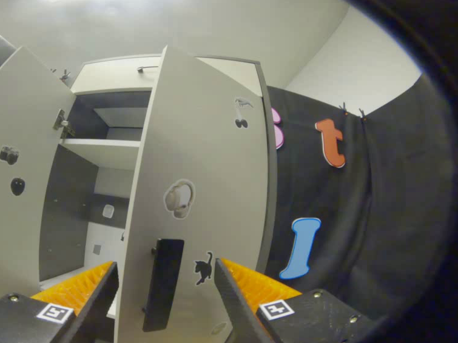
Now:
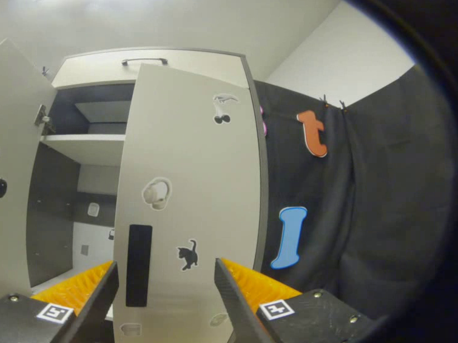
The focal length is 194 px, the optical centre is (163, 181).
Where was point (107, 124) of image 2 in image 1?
[125, 129]
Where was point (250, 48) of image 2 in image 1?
[266, 55]
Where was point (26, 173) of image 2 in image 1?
[44, 173]
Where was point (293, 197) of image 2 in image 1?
[307, 207]
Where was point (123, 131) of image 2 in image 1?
[139, 137]
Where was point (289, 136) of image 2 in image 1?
[306, 145]
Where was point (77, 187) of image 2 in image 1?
[93, 189]
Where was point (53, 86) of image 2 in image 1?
[71, 91]
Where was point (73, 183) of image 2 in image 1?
[90, 185]
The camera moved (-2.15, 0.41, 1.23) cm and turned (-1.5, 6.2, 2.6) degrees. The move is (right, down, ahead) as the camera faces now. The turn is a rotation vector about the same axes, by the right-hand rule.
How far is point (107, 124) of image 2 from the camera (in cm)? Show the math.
Match in image 1: (125, 129)
Lens distortion: too large to triangulate
Depth ≈ 66.1 cm
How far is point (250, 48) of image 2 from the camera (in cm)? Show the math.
Match in image 1: (266, 55)
Lens distortion: too large to triangulate
Depth ≈ 137.2 cm
